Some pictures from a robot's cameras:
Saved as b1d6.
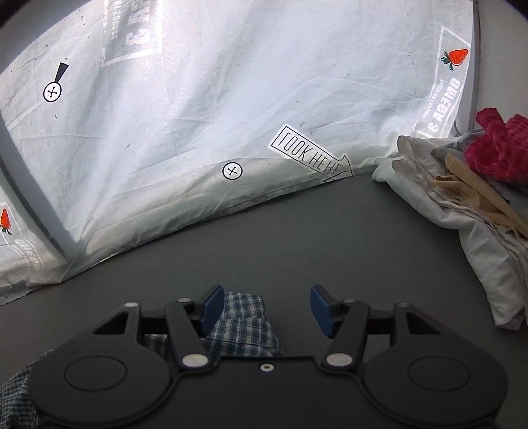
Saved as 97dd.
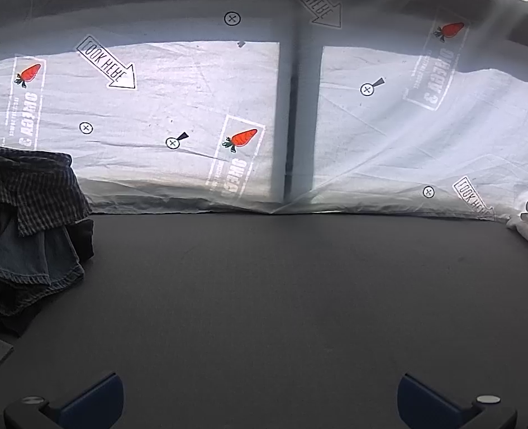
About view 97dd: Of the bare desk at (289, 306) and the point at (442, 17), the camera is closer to the bare desk at (289, 306).
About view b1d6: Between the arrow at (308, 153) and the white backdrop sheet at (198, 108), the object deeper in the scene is the arrow.
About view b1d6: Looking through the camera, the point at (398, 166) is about 29.6 centimeters away.
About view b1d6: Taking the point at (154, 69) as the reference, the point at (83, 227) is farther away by 9.7 centimeters.
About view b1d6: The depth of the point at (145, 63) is 20.8 centimeters.
